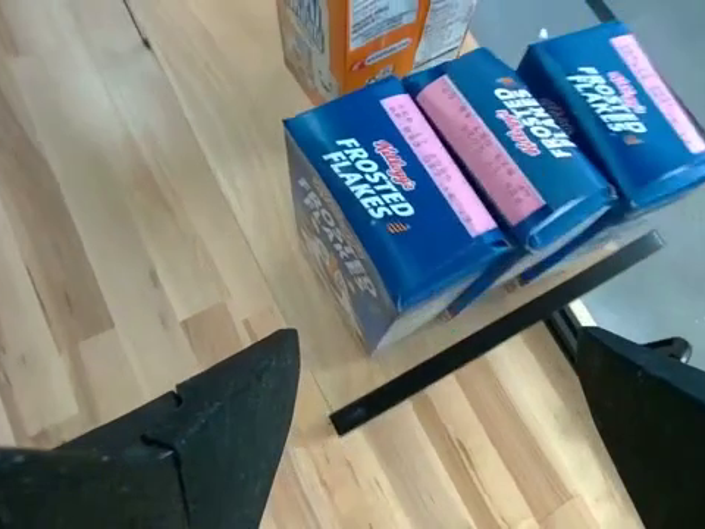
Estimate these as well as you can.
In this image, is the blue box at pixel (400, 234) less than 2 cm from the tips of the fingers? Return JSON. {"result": false}
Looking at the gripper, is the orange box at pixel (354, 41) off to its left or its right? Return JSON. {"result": "left"}
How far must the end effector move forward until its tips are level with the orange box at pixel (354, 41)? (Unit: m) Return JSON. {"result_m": 0.133}
